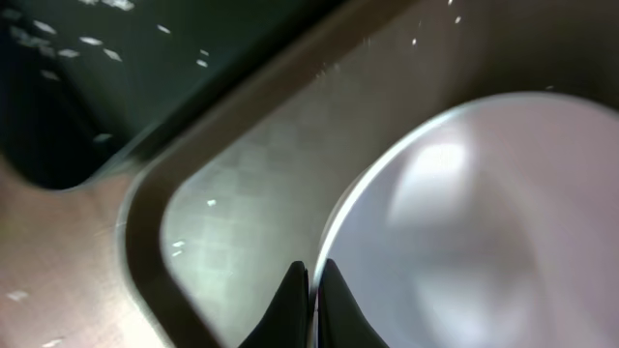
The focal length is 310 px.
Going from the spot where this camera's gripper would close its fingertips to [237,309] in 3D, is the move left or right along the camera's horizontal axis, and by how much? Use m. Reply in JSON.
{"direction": "left", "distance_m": 0.032}

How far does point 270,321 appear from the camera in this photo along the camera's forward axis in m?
0.062

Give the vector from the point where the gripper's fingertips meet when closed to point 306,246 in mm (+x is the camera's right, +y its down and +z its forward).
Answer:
(0, -1, 49)

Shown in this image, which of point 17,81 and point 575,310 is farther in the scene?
point 17,81

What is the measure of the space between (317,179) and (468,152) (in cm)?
6.5

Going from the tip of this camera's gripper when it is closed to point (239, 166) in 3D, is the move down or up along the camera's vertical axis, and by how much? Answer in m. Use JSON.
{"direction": "up", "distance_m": 0.038}

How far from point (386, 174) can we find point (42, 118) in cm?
16.1

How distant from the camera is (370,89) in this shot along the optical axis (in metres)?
0.139

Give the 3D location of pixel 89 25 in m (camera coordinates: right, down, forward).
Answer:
(-0.106, -0.072, 0.151)

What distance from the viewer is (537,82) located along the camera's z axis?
133 mm

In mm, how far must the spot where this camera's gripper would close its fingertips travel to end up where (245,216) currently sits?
60

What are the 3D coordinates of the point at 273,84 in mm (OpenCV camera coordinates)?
(-14, -38, 137)

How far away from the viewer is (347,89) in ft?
0.459

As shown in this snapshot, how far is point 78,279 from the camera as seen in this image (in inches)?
6.24

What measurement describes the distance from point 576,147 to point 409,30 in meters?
0.080

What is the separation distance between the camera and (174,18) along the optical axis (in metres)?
0.146

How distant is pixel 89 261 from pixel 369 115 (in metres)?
0.156

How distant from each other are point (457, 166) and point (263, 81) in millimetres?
90

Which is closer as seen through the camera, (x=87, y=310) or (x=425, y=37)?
(x=425, y=37)

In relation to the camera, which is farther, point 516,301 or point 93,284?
point 93,284

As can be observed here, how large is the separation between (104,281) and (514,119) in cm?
20.1

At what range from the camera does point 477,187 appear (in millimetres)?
132

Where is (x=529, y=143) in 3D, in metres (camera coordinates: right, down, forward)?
(0.087, -0.011, 0.122)

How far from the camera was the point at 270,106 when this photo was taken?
0.142m

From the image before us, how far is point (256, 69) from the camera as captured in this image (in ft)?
0.436
